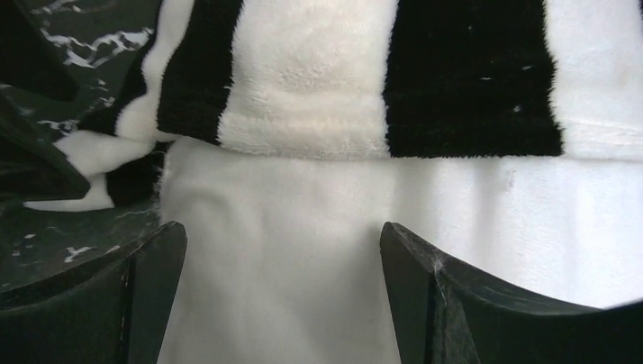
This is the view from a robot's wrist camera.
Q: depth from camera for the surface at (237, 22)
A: 6 in.
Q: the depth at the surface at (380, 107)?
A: 6 in.
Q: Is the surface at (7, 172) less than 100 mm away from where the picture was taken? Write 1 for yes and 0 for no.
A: 0
